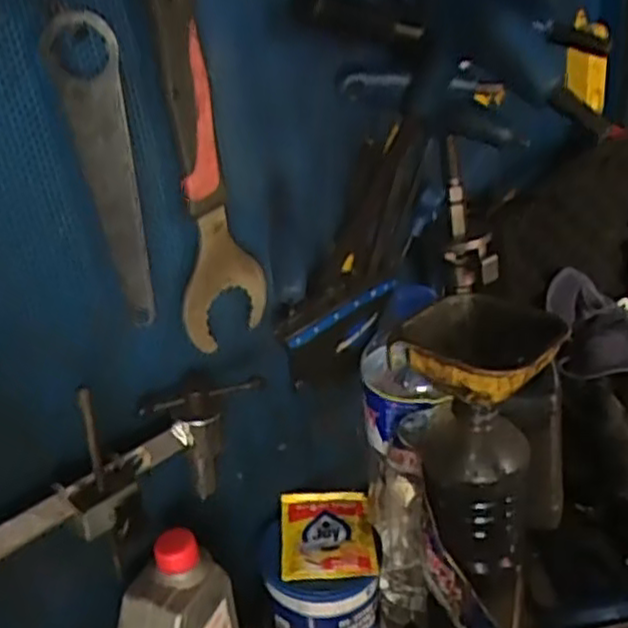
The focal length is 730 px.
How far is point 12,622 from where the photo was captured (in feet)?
1.564

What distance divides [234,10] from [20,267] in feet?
0.758

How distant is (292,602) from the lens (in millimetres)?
585

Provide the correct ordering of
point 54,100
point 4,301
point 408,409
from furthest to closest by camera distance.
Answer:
1. point 408,409
2. point 4,301
3. point 54,100

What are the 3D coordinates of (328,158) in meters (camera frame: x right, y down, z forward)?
(0.010, -0.112, 0.537)

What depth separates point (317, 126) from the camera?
0.516 m

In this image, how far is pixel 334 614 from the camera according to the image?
23.13 inches

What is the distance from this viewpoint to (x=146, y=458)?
49.8 centimetres

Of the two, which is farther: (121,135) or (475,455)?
(475,455)

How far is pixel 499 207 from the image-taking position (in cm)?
74.9

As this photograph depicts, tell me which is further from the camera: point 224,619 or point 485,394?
point 224,619

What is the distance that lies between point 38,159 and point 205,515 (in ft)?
1.026

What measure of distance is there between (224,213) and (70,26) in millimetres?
159

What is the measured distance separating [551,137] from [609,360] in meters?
0.230

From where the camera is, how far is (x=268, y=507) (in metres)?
0.663

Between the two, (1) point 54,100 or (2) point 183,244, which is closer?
(1) point 54,100

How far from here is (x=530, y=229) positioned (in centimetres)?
78.1

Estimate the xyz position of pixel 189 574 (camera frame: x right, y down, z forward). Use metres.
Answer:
(-0.089, 0.186, 0.512)

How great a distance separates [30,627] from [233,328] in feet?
0.837

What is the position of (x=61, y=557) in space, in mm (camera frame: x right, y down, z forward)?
(-173, 167, 485)

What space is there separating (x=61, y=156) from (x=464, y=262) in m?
0.397

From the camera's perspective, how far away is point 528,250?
80.3 cm

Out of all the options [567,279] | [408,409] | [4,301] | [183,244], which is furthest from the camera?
[567,279]
